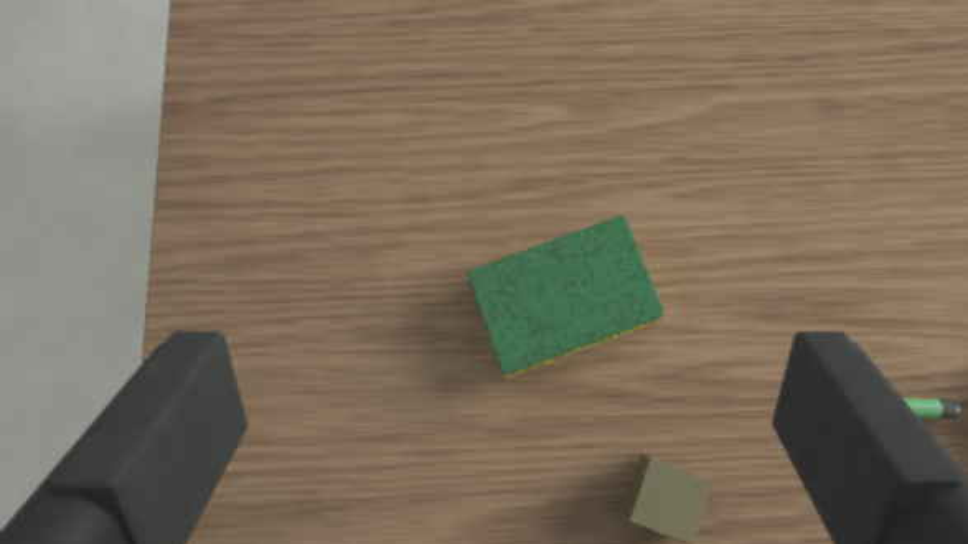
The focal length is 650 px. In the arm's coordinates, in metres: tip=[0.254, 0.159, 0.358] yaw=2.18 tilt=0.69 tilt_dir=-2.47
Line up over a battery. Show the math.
Battery: at (934, 408)
Going straight down, the gripper lands at: (535, 403)
Error right in the picture ≈ 0.214 m
Error up in the picture ≈ -0.003 m
Picture right, in the arm's axes = (cos(yaw), sin(yaw)) = (cos(2.18), sin(2.18)) = (-0.572, 0.820)
Picture up, in the arm's axes = (-sin(yaw), cos(yaw)) = (-0.820, -0.572)
Move = error right × picture right + error up × picture up = 0.214 × (-0.572, 0.820) + (-0.003) × (-0.820, -0.572) = (-0.120, 0.177) m
Goal = tip + move = (0.254, 0.159) + (-0.120, 0.177) = (0.134, 0.336) m
Distance to move = √((-0.120)² + 0.177²) = 0.214 m
Lined up already (within 0.02 m)? 0.214 ≥ 0.02, so no
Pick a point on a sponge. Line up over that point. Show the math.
Sponge: at (564, 295)
Going straight down, the gripper lands at: (535, 403)
Error right in the picture ≈ 0.016 m
Error up in the picture ≈ 0.056 m
Picture right, in the arm's axes = (cos(yaw), sin(yaw)) = (cos(2.18), sin(2.18)) = (-0.572, 0.820)
Picture up, in the arm's axes = (-sin(yaw), cos(yaw)) = (-0.820, -0.572)
Move = error right × picture right + error up × picture up = 0.016 × (-0.572, 0.820) + 0.056 × (-0.820, -0.572) = (-0.055, -0.019) m
Goal = tip + move = (0.254, 0.159) + (-0.055, -0.019) = (0.199, 0.140) m
Distance to move = √((-0.055)² + (-0.019)²) = 0.058 m
Lined up already (within 0.02 m)? 0.058 ≥ 0.02, so no
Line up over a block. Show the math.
Block: at (667, 500)
Going straight down, the gripper lands at: (535, 403)
Error right in the picture ≈ 0.065 m
Error up in the picture ≈ -0.048 m
Picture right, in the arm's axes = (cos(yaw), sin(yaw)) = (cos(2.18), sin(2.18)) = (-0.572, 0.820)
Picture up, in the arm's axes = (-sin(yaw), cos(yaw)) = (-0.820, -0.572)
Move = error right × picture right + error up × picture up = 0.065 × (-0.572, 0.820) + (-0.048) × (-0.820, -0.572) = (0.002, 0.081) m
Goal = tip + move = (0.254, 0.159) + (0.002, 0.081) = (0.256, 0.240) m
Distance to move = √(0.002² + 0.081²) = 0.081 m
Lined up already (within 0.02 m)? 0.081 ≥ 0.02, so no
